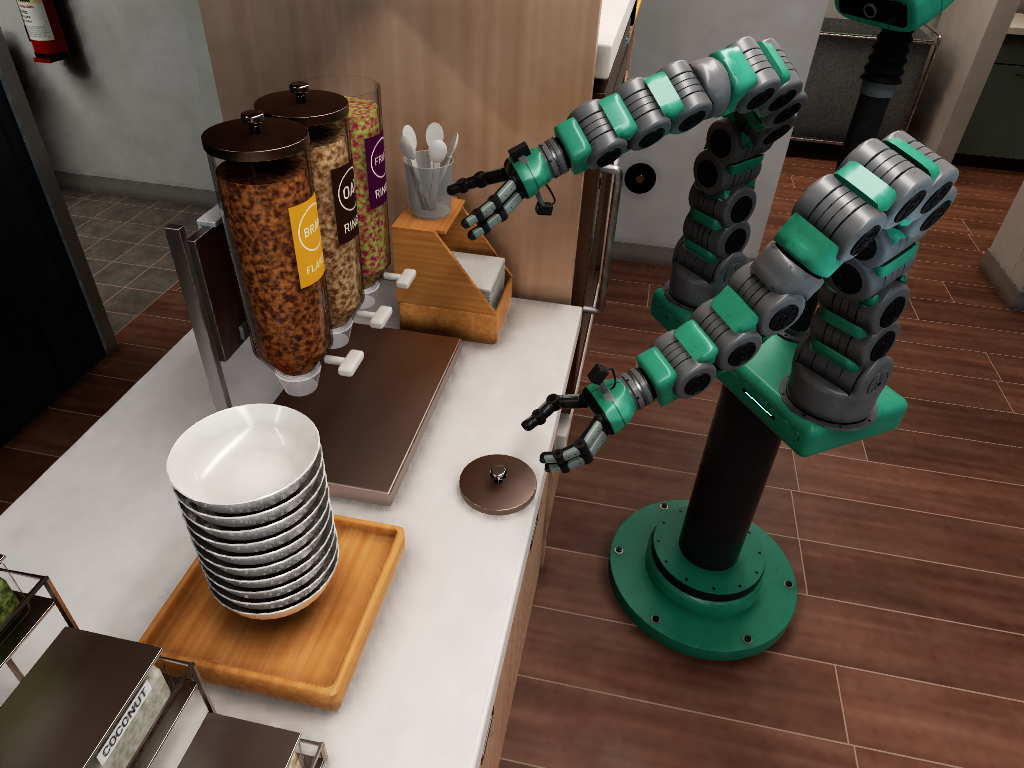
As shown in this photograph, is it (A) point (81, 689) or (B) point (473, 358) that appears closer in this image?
(A) point (81, 689)

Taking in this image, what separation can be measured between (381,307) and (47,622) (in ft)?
1.994

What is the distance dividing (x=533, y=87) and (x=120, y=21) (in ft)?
10.366

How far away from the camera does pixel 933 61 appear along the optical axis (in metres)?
4.848

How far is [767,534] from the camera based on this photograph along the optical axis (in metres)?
2.184

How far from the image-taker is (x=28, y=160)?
2.348 metres

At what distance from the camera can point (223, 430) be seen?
804mm

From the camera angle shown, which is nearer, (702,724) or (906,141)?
(906,141)

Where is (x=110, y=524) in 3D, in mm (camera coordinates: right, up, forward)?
(-573, -200, 1008)

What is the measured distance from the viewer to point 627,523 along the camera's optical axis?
86.51 inches

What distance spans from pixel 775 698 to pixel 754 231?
230.3cm

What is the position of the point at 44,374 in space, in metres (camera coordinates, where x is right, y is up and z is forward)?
(-1.688, 0.034, 2.551)

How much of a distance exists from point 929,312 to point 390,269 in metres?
2.885

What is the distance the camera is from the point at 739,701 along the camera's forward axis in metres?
1.803

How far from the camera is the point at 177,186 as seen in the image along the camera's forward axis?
155.04 inches

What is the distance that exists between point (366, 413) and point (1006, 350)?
3128 mm

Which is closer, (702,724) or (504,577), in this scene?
(504,577)

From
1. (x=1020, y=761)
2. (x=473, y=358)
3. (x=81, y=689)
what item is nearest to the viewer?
(x=81, y=689)

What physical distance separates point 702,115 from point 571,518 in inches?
56.19

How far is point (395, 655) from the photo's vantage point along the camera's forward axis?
2.840ft

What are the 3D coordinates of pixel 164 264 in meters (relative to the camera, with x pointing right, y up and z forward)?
(-1.695, 0.583, 3.446)

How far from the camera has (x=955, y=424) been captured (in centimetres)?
271.1

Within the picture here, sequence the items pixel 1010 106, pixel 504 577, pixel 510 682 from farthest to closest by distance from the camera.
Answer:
pixel 1010 106, pixel 510 682, pixel 504 577
